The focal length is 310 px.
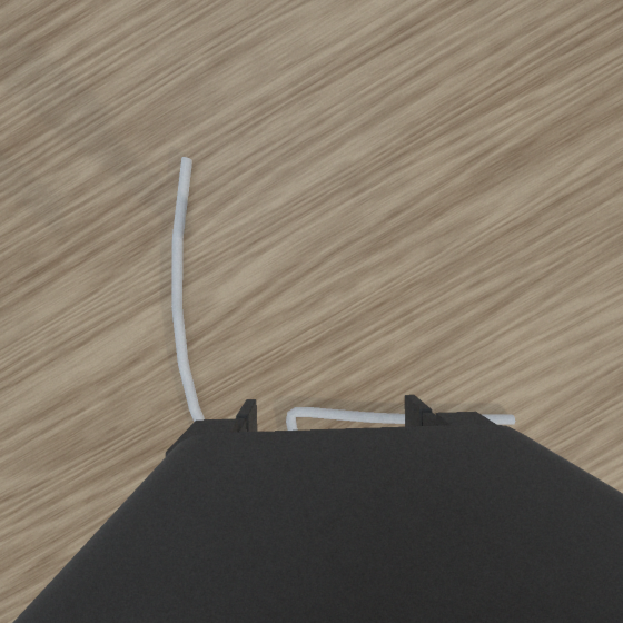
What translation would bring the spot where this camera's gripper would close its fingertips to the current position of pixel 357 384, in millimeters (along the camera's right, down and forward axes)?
(23, 1, 75)

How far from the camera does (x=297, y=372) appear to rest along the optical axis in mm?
219

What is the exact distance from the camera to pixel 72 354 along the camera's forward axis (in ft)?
0.722

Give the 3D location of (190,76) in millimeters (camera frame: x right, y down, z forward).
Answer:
(-83, -162, 214)

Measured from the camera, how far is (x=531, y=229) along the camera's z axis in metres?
0.214

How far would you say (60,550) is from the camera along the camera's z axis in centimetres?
22.4

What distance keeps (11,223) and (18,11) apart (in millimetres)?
144

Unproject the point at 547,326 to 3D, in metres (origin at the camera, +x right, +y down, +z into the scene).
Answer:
(0.164, 0.010, 0.216)

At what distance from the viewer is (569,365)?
0.711ft

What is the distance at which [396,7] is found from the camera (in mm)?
211

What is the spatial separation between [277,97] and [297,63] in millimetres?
26

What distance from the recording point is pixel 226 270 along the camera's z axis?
0.217 meters

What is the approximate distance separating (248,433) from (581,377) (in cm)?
24.9

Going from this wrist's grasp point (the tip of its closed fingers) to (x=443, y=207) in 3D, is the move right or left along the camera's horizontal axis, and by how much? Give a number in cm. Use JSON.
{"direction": "right", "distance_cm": 8.2}

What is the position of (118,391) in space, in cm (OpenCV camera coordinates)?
(-13.7, 5.6, 22.0)

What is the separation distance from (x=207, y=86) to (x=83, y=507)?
0.309 m

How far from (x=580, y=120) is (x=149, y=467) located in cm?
38.4

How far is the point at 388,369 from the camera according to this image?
0.218 metres

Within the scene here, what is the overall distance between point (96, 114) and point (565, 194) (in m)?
0.328

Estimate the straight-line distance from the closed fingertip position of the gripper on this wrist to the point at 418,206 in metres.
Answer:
0.156

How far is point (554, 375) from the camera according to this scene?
217 millimetres

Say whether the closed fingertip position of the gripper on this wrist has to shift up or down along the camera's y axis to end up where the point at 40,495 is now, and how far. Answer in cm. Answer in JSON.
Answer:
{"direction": "down", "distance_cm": 8.2}
